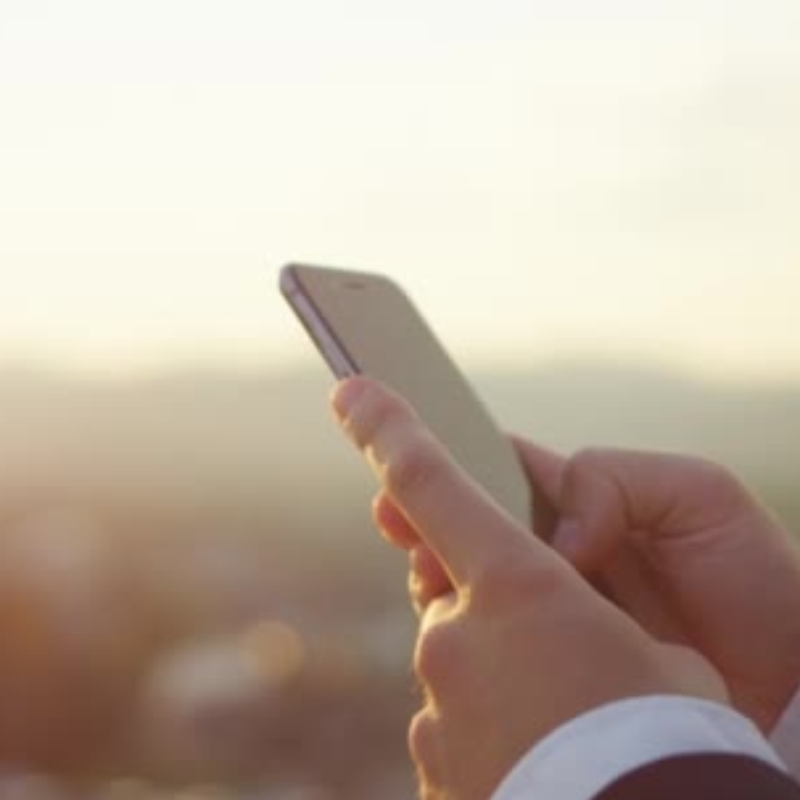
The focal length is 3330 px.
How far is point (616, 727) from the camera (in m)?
0.842
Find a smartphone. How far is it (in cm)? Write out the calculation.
Pixel: (410, 370)
Edge pixels: (302, 265), (547, 518)
Span in pixels = sqrt((547 - 302)^2 + (518 - 265)^2) = 352 px
True span ≈ 11.7 cm
Distance = focal length * true span / span in pixels = 3330 * 11.7 / 352 = 110.7 cm
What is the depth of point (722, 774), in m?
0.832
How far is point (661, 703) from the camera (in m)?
0.846
